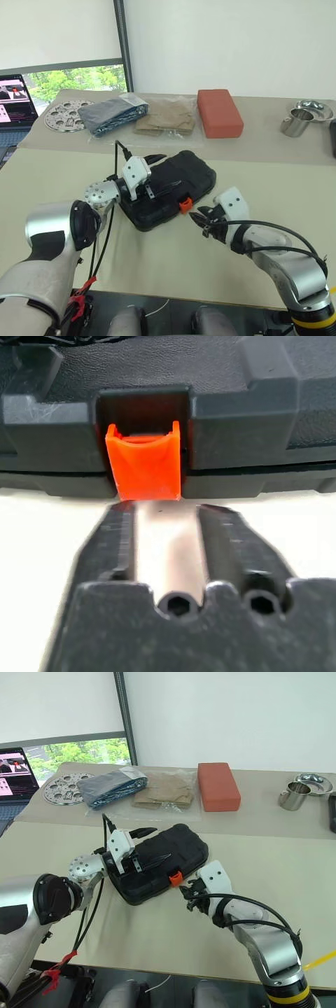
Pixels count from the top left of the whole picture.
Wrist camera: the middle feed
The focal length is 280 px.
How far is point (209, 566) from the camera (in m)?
0.090
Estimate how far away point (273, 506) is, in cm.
13.2
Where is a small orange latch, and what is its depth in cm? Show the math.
Location: (144, 463)
Endpoints: (110, 462), (180, 460)
Size in the image = sqrt((180 - 110)^2 + (462 - 460)^2) = 70 px
True size: about 2.5 cm
Distance from the camera = focal length * true size / size in the image = 280 * 2.5 / 70 = 10.0 cm
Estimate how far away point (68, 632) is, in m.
0.052
